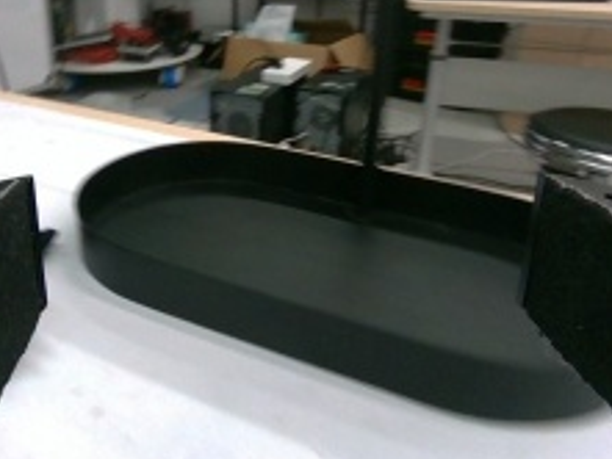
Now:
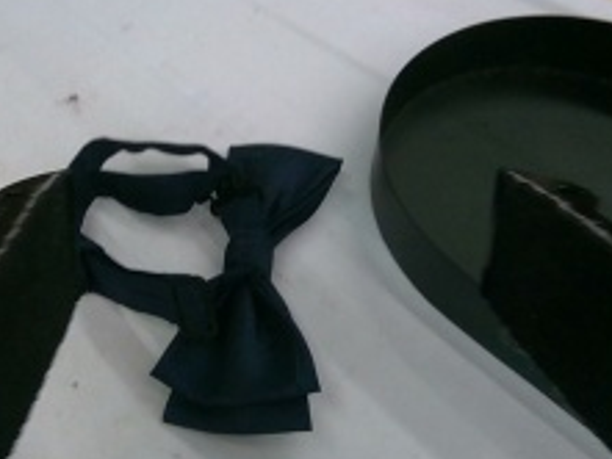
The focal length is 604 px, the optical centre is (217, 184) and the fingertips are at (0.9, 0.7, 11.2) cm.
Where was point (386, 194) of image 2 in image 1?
[93, 244]
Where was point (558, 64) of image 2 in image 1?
[207, 177]
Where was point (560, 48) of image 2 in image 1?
[207, 166]
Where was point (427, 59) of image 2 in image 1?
[112, 174]
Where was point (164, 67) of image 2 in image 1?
out of view
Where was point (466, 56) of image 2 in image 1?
[145, 175]
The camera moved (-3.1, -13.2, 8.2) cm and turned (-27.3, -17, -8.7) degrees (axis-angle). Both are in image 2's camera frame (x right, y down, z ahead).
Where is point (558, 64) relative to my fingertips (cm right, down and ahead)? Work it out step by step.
Match in image 1: (207, 177)
Lens distortion: small
Without the rotation = (207, 177) rotated by (27.3, 17, 8.7) degrees = (432, -132)
Disparity in y = -132 - 64 = -196 px
Pixels from centre = -132 - 184 = -316 px
Depth = (focal length * move down - pixels from centre * move ahead) / disparity = (604 * (-13.2) - (-316) * 8.2) / (-196) = (-7972.8 - (-2591.2)) / (-196) = -5381.6 / (-196) = 27.5 cm
Right of the camera = (x - centre x) * depth / focal length = (558 - 217) * 27.5 / 604 = 15.5 cm
Down from the camera = (y - centre y) * depth / focal length = (64 - 184) * 27.5 / 604 = -5.5 cm
Offset = (right, down, depth) - fingertips = (15.5, -5.5, 27.5) - (0.9, 0.7, 11.2) = (14.6, -6.2, 16.3) cm
Would the fingertips close on that exact spot? no
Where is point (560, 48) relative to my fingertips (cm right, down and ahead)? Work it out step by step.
Match in image 1: (207, 166)
Lens distortion: small
Without the rotation = (207, 166) rotated by (27.3, 17, 8.7) degrees = (435, -146)
Disparity in y = -146 - 48 = -194 px
Pixels from centre = -146 - 184 = -330 px
Depth = (focal length * move down - pixels from centre * move ahead) / disparity = (604 * (-13.2) - (-330) * 8.2) / (-194) = (-7972.8 - (-2706)) / (-194) = -5266.8 / (-194) = 27.1 cm
Right of the camera = (x - centre x) * depth / focal length = (560 - 217) * 27.1 / 604 = 15.4 cm
Down from the camera = (y - centre y) * depth / focal length = (48 - 184) * 27.1 / 604 = -6.1 cm
Offset = (right, down, depth) - fingertips = (15.4, -6.1, 27.1) - (0.9, 0.7, 11.2) = (14.5, -6.8, 15.9) cm
Would the fingertips close on that exact spot? no
